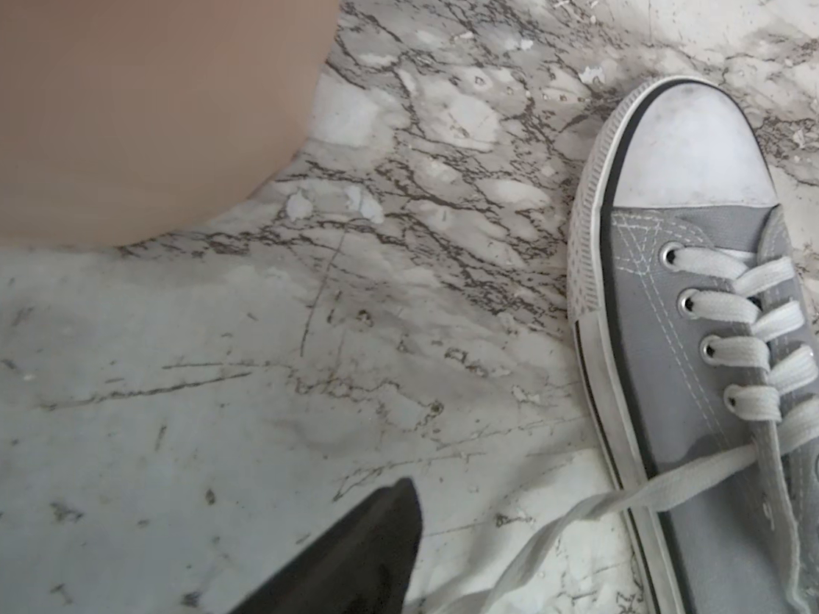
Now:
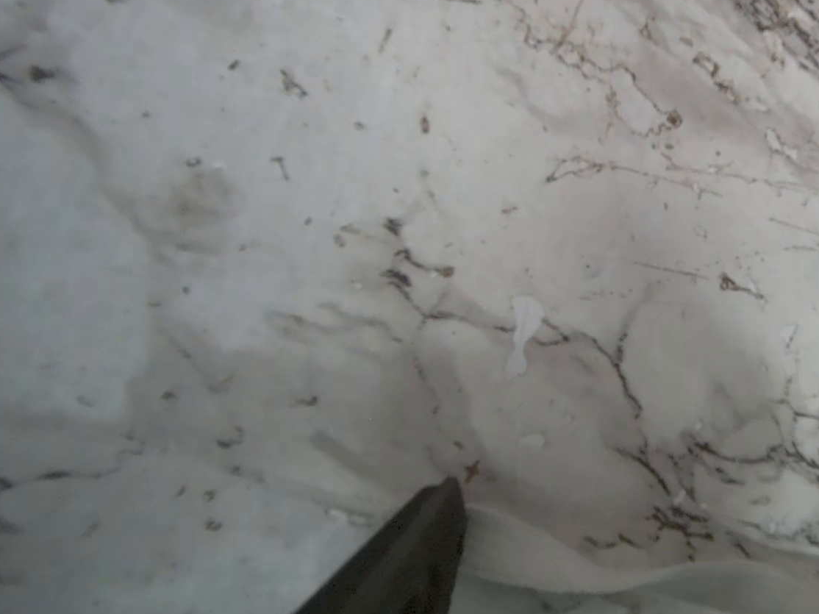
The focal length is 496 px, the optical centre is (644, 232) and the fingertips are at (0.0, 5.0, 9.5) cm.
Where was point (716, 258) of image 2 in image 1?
[489, 504]
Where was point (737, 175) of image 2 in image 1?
[495, 432]
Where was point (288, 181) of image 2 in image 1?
[72, 603]
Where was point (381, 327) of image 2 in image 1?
out of view
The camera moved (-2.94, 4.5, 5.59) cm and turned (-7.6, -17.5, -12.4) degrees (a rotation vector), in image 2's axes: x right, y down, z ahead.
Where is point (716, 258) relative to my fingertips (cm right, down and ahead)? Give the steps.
In image 1: (489, 504)
Lens distortion: small, but non-square pixels can throw off triangulation
Depth ≈ 11.7 cm
Right of the camera = (x − centre x) × depth ÷ focal length = (716 − 644) × 11.7 ÷ 496 = 1.7 cm
Down from the camera = (y − centre y) × depth ÷ focal length = (258 − 232) × 11.7 ÷ 496 = 0.6 cm
Offset = (right, down, depth) − fingertips = (1.7, 0.6, 11.7) − (0.0, 5.0, 9.5) = (1.7, -4.4, 2.2) cm
Is that point where the fingertips would close? no
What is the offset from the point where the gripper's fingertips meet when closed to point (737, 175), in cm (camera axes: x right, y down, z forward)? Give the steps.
In image 1: (495, 432)
Lens distortion: small, but non-square pixels can throw off triangulation
Depth ≈ 12.0 cm
Right of the camera = (x − centre x) × depth ÷ focal length = (737 − 644) × 12.0 ÷ 496 = 2.2 cm
Down from the camera = (y − centre y) × depth ÷ focal length = (175 − 232) × 12.0 ÷ 496 = -1.4 cm
Offset = (right, down, depth) − fingertips = (2.2, -1.4, 12.0) − (0.0, 5.0, 9.5) = (2.2, -6.4, 2.5) cm
Is that point where the fingertips would close? no
